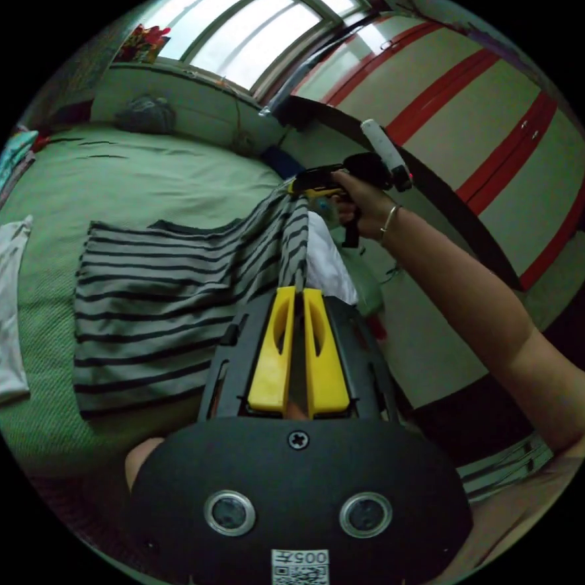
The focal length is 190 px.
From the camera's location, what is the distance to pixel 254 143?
62.60 inches

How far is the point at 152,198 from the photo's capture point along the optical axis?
0.481 metres

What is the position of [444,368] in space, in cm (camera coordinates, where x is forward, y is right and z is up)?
(114.6, 126.5, -62.4)

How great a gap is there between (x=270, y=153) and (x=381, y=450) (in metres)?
2.350

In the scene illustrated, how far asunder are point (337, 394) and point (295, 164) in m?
2.105

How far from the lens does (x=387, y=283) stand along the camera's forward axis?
55.39 inches

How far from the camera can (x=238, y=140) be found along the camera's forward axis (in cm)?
143.3

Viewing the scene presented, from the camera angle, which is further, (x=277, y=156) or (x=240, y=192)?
(x=277, y=156)

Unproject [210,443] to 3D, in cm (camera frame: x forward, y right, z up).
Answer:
(4.3, -2.7, -4.7)

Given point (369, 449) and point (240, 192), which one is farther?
point (240, 192)

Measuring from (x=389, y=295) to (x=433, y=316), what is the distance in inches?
15.81

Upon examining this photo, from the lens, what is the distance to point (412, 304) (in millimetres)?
1296

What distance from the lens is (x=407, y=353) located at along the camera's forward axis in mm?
1359

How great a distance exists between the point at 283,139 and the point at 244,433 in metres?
2.565

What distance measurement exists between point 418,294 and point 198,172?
5.512 feet

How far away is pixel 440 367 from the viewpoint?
1.168 meters

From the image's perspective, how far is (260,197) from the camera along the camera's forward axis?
0.979 metres

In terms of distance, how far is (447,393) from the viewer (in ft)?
3.693

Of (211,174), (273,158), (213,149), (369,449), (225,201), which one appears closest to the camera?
(369,449)

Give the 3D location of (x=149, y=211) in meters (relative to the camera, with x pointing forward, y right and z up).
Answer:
(0.444, -0.442, 0.250)

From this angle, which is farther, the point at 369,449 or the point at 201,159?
the point at 201,159

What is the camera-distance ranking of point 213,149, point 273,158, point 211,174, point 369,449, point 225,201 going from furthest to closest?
1. point 273,158
2. point 213,149
3. point 211,174
4. point 225,201
5. point 369,449

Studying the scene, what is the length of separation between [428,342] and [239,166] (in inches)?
79.29
